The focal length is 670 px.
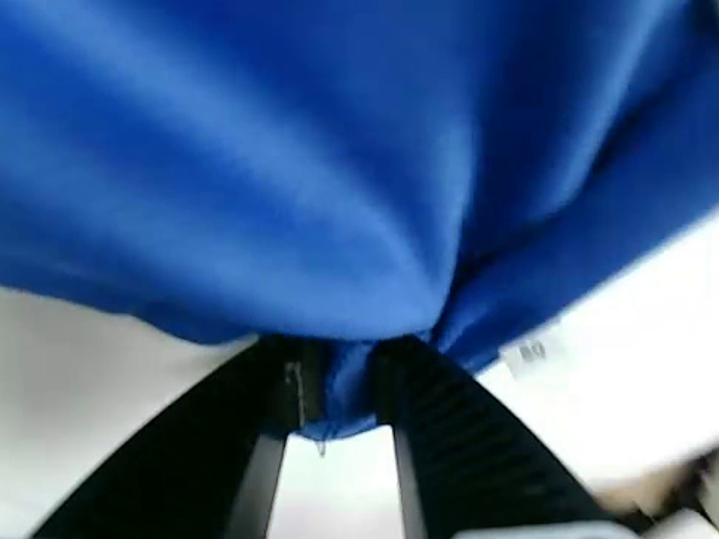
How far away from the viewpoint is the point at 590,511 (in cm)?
8.6

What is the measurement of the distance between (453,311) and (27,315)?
75 millimetres

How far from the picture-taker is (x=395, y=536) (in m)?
0.172

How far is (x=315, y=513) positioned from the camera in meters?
0.155

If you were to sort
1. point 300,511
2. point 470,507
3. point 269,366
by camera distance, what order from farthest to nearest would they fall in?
point 300,511 → point 269,366 → point 470,507

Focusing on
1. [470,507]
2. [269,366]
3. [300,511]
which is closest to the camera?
[470,507]

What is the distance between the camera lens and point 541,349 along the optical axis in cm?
13.6

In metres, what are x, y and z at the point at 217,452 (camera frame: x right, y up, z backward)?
(-0.020, -0.025, -0.095)

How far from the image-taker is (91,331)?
0.105m

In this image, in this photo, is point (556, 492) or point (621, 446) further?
point (621, 446)

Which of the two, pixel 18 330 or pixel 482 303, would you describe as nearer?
pixel 18 330

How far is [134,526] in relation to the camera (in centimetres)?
8.2

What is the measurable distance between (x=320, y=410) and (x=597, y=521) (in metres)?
0.059

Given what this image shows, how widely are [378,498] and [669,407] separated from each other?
0.070 m

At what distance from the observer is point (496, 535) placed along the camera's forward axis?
0.081 meters

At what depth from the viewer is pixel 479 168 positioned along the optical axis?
118mm

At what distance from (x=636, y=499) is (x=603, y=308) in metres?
0.085

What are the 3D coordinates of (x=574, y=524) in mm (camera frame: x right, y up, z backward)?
(26, -30, -83)

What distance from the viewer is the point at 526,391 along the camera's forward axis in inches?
5.61

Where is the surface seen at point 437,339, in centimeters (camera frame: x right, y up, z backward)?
(1.5, -1.4, -13.5)

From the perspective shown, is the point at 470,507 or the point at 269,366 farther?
the point at 269,366

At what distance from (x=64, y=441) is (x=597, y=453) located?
11.8 cm

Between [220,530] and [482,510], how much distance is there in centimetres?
3.2
